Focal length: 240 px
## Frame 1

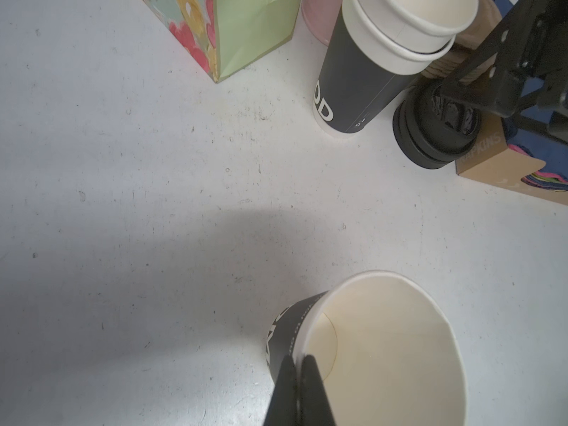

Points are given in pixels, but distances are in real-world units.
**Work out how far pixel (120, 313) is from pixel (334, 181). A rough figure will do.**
Taking depth into account, pixel (120, 313) and pixel (334, 181) are 218 millimetres apart.

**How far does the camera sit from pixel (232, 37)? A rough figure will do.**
The distance between the lens and pixel (232, 37) is 218 millimetres.

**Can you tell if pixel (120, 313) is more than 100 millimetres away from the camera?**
yes

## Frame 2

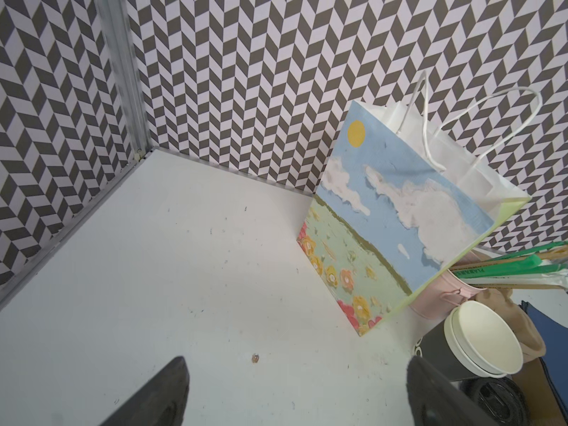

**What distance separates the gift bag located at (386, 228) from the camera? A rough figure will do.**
The gift bag located at (386, 228) has a depth from the camera of 304 millimetres.

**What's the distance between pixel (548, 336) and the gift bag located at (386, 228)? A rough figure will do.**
A straight line from pixel (548, 336) to the gift bag located at (386, 228) would be 427 millimetres long.

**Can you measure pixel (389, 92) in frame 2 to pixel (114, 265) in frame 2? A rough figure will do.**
The vector from pixel (389, 92) in frame 2 to pixel (114, 265) in frame 2 has a length of 569 millimetres.

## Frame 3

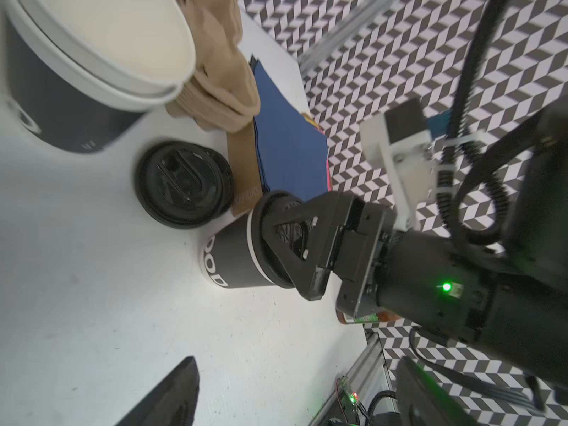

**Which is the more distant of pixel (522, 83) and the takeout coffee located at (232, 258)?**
Between pixel (522, 83) and the takeout coffee located at (232, 258), the object deeper in the scene is pixel (522, 83).

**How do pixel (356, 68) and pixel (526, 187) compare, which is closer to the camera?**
Of the two, pixel (356, 68) and pixel (526, 187), the one nearest the camera is pixel (526, 187).

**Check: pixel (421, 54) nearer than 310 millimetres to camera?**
no

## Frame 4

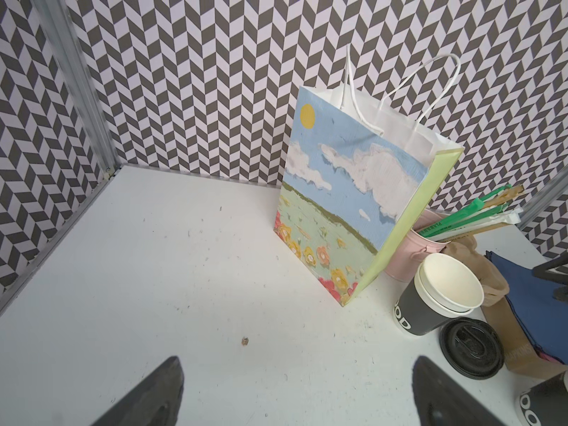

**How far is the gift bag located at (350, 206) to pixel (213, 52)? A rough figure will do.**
The gift bag located at (350, 206) and pixel (213, 52) sit about 394 millimetres from each other.

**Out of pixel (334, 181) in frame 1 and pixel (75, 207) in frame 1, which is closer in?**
Between pixel (334, 181) in frame 1 and pixel (75, 207) in frame 1, the one closer to the camera is pixel (75, 207) in frame 1.

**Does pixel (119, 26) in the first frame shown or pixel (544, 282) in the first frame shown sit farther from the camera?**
Between pixel (544, 282) in the first frame shown and pixel (119, 26) in the first frame shown, the one that lies farther from the camera is pixel (544, 282) in the first frame shown.

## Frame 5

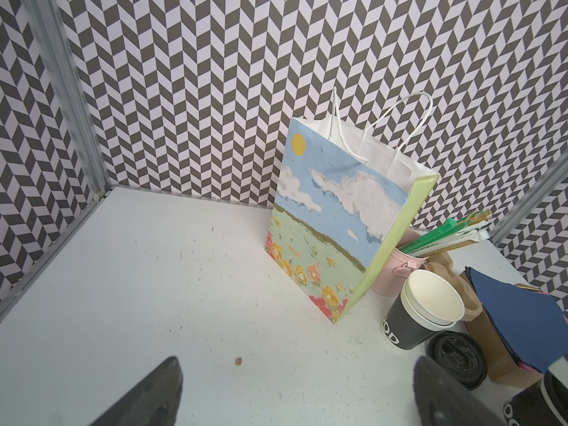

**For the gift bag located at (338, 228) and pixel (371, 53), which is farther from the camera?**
Depth comparison of the gift bag located at (338, 228) and pixel (371, 53): the farther is pixel (371, 53).

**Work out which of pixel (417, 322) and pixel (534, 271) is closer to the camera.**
Between pixel (417, 322) and pixel (534, 271), the one that comes first in depth is pixel (417, 322).

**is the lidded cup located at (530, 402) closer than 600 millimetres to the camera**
yes

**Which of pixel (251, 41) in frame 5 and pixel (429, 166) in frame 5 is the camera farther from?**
Of pixel (251, 41) in frame 5 and pixel (429, 166) in frame 5, the one with the larger depth is pixel (429, 166) in frame 5.

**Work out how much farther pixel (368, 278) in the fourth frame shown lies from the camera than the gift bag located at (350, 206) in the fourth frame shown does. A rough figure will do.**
Pixel (368, 278) in the fourth frame shown is more remote from the camera than the gift bag located at (350, 206) in the fourth frame shown by 58 millimetres.

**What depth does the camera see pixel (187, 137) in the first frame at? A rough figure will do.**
Pixel (187, 137) in the first frame is at a depth of 228 millimetres.

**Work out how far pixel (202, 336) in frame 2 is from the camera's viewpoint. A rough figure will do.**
Pixel (202, 336) in frame 2 has a depth from the camera of 331 millimetres.

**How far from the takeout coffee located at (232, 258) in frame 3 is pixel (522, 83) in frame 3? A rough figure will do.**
As the crow flies, pixel (522, 83) in frame 3 to the takeout coffee located at (232, 258) in frame 3 is 622 millimetres.

